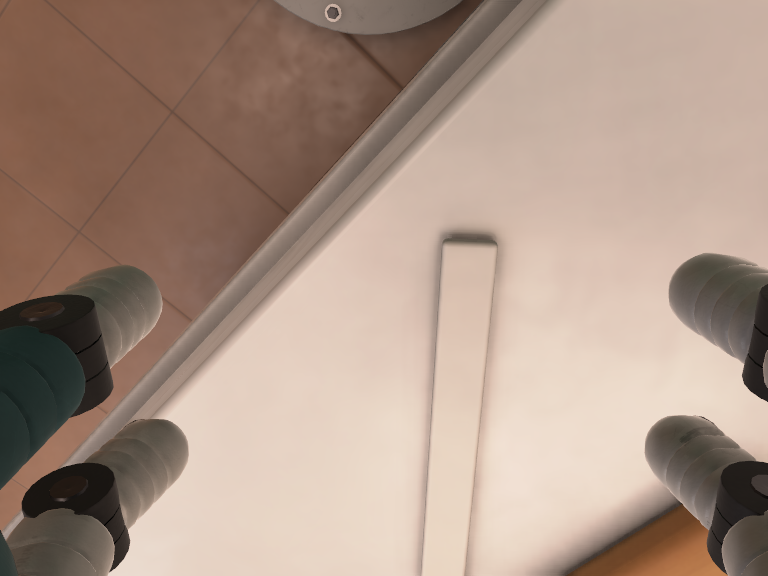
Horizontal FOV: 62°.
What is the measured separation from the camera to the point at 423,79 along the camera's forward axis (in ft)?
0.913

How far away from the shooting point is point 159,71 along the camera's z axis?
3.520 ft

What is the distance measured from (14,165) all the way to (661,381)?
121.1 centimetres

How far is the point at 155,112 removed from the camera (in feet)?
3.607

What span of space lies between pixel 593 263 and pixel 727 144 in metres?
0.059

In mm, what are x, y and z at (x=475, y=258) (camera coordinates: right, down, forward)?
(33, -11, 229)

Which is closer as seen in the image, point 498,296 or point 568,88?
point 568,88

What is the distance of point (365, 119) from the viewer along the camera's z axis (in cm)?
108.8

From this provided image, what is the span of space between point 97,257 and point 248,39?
1.644ft

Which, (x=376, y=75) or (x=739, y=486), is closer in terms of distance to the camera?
(x=739, y=486)

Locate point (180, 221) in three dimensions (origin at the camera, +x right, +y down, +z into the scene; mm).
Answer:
(-374, -122, 1173)

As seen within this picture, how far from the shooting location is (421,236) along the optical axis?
233 mm

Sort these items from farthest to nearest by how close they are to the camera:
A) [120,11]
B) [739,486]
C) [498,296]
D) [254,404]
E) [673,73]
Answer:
[120,11]
[254,404]
[498,296]
[673,73]
[739,486]

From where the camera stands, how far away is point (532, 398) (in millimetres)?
257

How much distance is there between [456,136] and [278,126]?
36.72 inches

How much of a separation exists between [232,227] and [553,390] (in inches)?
39.11

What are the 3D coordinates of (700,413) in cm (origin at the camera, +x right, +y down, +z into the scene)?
(12.7, 5.0, 25.6)

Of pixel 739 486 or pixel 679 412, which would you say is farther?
pixel 679 412

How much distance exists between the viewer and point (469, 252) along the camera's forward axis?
228mm

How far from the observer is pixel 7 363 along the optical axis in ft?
0.295

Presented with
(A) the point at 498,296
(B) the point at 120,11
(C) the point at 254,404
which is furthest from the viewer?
(B) the point at 120,11

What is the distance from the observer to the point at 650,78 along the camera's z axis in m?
0.208

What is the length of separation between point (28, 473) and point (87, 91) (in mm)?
863
